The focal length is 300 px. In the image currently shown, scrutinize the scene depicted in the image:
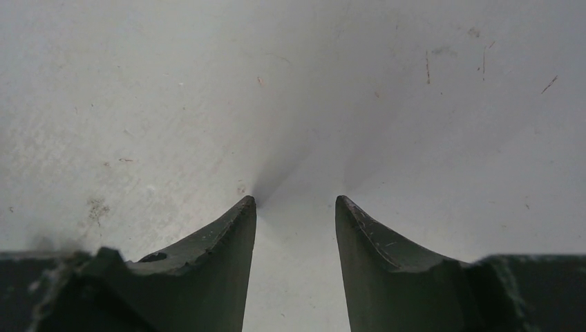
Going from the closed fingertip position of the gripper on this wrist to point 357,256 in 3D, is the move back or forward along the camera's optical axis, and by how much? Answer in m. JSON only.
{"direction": "back", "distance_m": 0.056}

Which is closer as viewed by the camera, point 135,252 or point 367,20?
point 367,20

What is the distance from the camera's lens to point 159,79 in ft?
0.429

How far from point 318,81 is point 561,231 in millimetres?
176

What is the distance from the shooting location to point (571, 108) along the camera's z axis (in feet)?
0.510

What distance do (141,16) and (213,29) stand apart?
0.029m

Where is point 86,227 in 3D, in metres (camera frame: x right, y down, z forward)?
(-0.105, 0.030, 0.147)

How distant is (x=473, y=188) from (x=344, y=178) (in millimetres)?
74

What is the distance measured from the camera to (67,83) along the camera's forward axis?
12.7 cm

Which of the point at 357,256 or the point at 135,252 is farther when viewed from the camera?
the point at 135,252

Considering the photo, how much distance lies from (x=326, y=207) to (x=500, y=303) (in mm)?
125

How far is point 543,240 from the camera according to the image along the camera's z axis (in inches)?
7.09

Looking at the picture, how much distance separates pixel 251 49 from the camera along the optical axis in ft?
0.430

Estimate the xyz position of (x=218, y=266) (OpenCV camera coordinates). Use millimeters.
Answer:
(-21, 27, 81)

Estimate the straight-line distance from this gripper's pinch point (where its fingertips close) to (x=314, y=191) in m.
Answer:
0.012

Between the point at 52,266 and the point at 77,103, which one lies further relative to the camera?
the point at 77,103

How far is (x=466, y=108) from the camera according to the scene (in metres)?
0.150

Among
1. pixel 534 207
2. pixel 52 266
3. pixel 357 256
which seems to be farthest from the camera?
pixel 534 207

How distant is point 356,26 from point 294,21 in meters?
0.028

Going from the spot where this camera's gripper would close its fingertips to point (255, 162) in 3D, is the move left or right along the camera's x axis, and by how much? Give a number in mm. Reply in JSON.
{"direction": "left", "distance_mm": 19}

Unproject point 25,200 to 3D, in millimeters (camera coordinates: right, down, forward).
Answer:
(-129, 16, 140)

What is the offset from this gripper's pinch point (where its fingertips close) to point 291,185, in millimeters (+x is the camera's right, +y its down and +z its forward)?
(-1, -8, 3)

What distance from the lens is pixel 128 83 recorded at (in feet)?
0.426

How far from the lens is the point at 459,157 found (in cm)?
15.7

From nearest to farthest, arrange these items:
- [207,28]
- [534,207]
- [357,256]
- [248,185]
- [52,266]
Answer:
[52,266]
[357,256]
[207,28]
[248,185]
[534,207]

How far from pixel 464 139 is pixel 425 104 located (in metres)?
0.030

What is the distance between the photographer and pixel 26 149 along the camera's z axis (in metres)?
0.134
